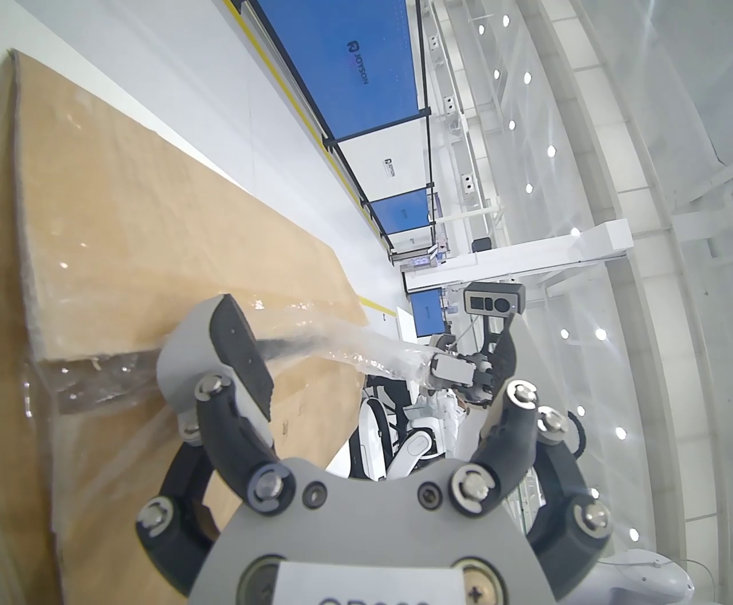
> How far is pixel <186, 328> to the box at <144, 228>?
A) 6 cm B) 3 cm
A)
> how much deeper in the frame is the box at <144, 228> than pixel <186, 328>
2 cm.
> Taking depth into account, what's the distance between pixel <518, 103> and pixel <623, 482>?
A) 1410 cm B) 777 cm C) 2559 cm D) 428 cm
B)
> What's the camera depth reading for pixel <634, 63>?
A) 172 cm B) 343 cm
B)
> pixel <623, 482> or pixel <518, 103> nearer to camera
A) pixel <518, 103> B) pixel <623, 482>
B)
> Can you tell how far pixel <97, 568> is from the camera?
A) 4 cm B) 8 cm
B)
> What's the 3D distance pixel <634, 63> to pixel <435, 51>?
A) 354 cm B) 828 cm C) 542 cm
A)
